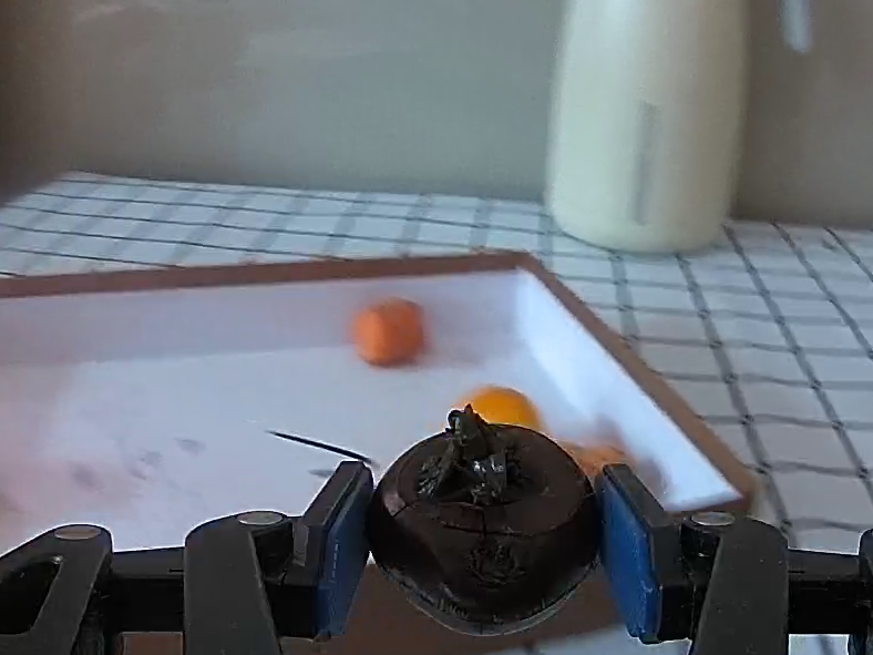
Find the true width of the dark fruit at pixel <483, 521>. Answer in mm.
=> About 35mm
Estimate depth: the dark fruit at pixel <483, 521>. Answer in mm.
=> About 124mm
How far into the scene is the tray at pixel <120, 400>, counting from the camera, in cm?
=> About 34.0cm
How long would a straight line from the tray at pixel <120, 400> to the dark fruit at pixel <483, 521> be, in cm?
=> About 27.1cm
